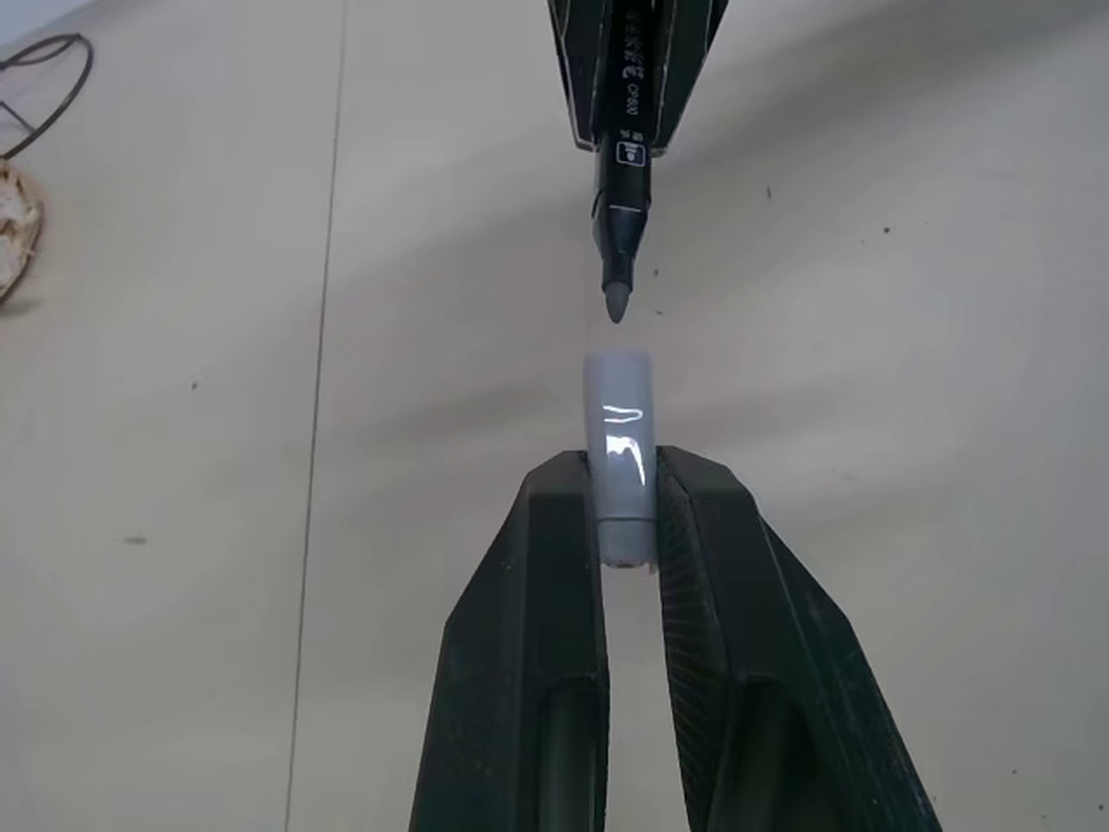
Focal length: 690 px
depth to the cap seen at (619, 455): 9.4 centimetres
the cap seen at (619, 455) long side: 3.1 centimetres
